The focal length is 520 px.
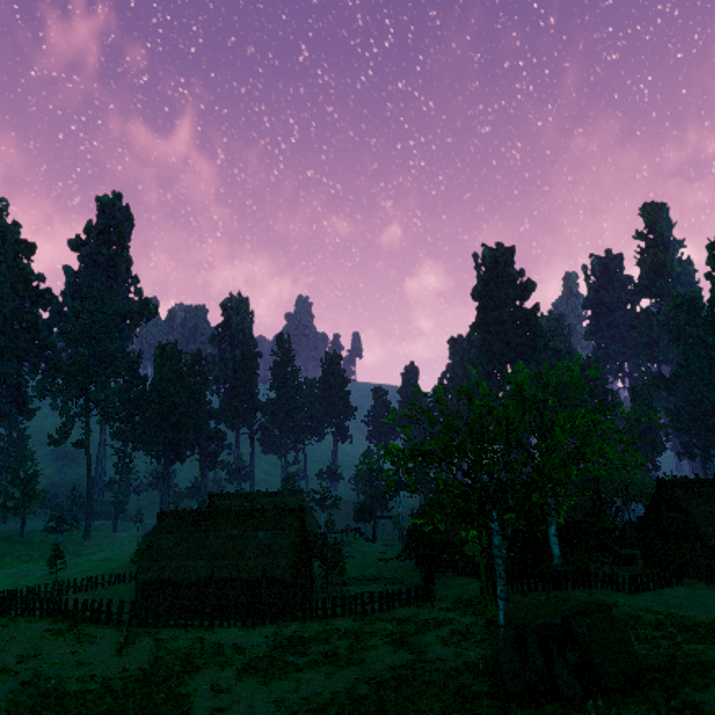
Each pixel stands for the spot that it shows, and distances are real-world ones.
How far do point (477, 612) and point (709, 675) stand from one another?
735 inches

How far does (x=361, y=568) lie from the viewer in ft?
178

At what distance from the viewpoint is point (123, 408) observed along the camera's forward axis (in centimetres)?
7658

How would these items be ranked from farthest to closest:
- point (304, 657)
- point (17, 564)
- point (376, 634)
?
1. point (17, 564)
2. point (376, 634)
3. point (304, 657)

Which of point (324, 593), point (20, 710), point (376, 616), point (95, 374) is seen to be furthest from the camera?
point (95, 374)

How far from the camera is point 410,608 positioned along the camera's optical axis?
32298mm

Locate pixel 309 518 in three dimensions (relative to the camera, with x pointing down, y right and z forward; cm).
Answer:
(2007, -620, 6351)

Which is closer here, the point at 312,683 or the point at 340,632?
the point at 312,683

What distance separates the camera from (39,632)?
24678mm

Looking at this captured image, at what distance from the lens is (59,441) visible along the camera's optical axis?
225ft

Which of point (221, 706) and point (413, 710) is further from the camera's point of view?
point (221, 706)

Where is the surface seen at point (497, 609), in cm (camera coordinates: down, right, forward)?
(1488, 806, 3044)

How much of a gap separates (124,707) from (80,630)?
8868mm

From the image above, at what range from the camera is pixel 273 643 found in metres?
25.0

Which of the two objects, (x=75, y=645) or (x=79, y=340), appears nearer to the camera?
(x=75, y=645)

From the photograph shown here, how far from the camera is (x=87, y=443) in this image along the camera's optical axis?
69405 mm

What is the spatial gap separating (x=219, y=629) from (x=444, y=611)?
13.0 m

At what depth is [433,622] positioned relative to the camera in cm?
2760

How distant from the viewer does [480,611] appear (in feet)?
98.8

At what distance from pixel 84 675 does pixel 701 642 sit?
2656 cm

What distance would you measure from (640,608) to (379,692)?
21626mm

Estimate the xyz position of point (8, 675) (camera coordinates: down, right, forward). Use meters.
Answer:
(13.25, -14.56, 20.38)

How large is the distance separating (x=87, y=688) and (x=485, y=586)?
24.2 meters
